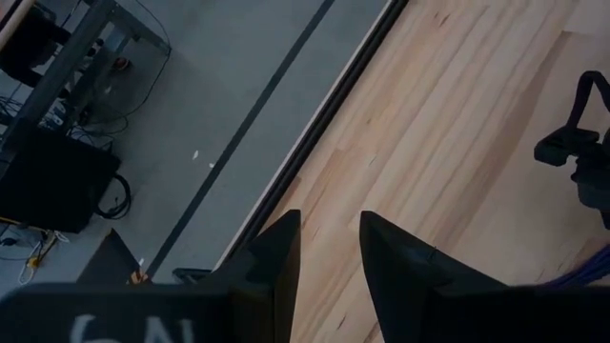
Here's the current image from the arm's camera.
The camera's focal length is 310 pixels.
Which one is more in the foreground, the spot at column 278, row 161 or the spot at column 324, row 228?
the spot at column 324, row 228

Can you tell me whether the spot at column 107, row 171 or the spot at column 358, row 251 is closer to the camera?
the spot at column 358, row 251

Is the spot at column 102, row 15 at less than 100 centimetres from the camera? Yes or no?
no

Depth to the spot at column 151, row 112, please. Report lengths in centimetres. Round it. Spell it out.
two hundred thirty-seven centimetres

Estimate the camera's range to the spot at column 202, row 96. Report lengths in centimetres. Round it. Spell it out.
two hundred sixteen centimetres

